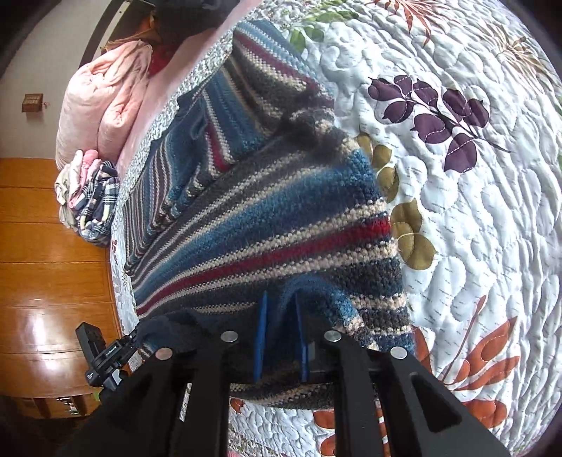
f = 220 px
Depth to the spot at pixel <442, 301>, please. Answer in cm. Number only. 9.2
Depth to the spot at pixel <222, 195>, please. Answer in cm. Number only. 20.2
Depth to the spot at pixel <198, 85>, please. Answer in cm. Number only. 25.4
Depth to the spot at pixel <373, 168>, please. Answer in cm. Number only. 11.9
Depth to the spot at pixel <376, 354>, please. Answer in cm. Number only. 6.8
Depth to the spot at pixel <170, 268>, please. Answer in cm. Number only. 27.6
